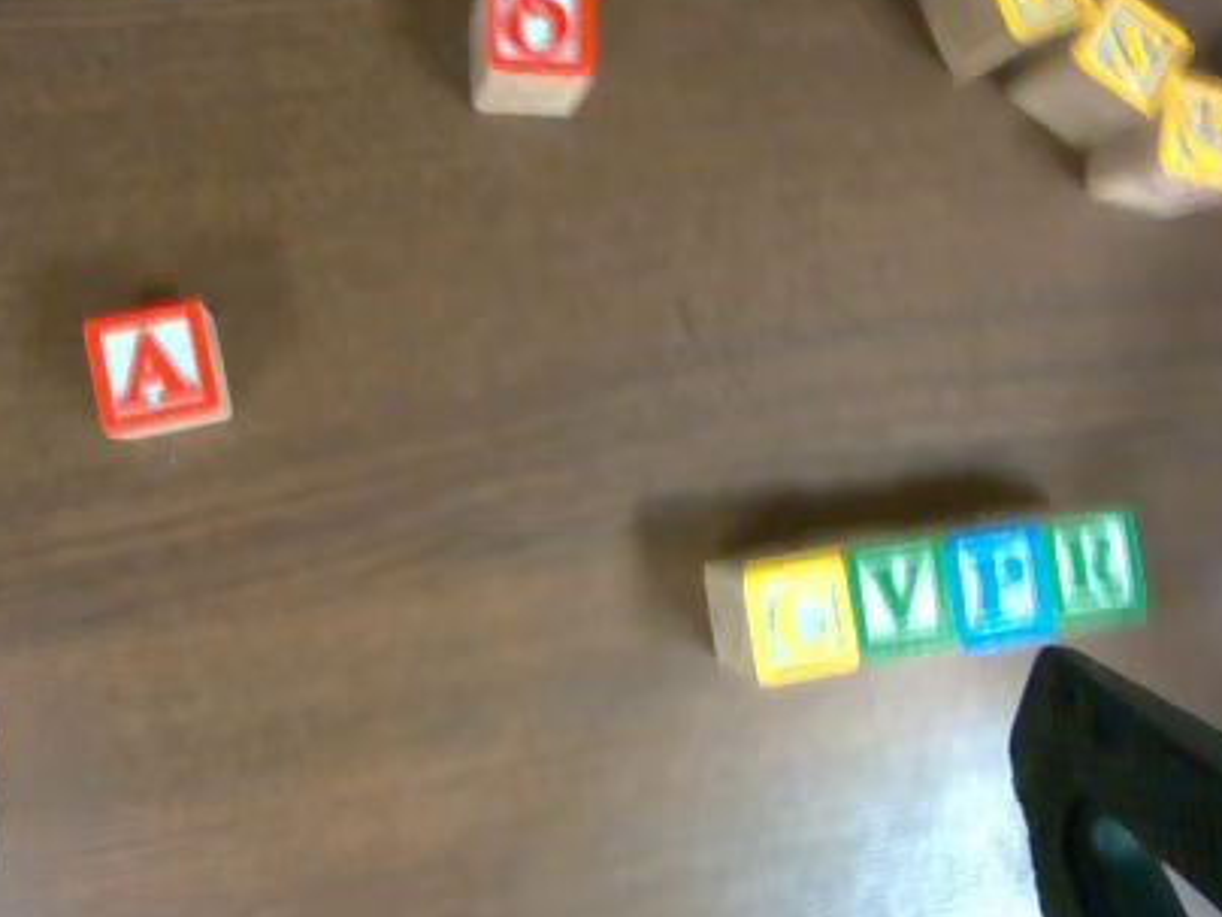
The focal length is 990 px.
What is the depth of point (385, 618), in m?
0.284
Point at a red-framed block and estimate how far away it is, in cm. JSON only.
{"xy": [155, 343], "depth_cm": 25.2}
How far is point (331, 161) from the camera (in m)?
0.294
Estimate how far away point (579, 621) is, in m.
0.291
